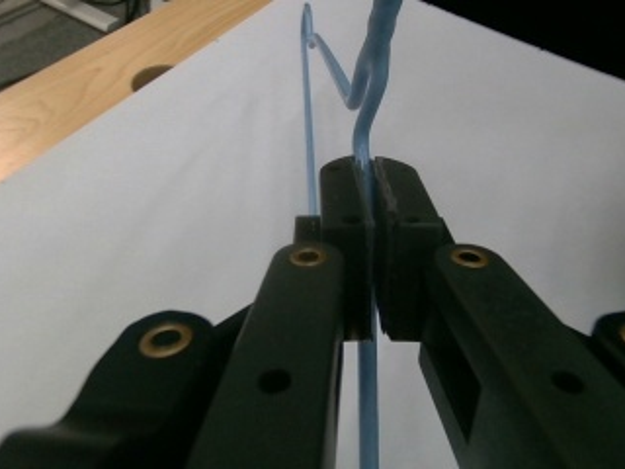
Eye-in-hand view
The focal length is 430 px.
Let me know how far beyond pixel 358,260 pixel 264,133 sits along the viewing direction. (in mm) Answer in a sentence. How much farther pixel 264,133 is than pixel 358,260 from the camera: 219 millimetres.
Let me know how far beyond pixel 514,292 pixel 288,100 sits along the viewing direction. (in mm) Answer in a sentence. How much farther pixel 288,100 is than pixel 514,292 from the camera: 265 millimetres.
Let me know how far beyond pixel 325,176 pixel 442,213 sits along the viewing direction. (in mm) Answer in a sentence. How much farther pixel 442,213 is than pixel 325,176 from the camera: 162 millimetres.
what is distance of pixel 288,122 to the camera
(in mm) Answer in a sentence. As far as I can tell, pixel 288,122 is 321 millimetres from the camera.
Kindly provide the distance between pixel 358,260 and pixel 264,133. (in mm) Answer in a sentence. A straight line from pixel 358,260 to pixel 264,133 would be 237 millimetres long.
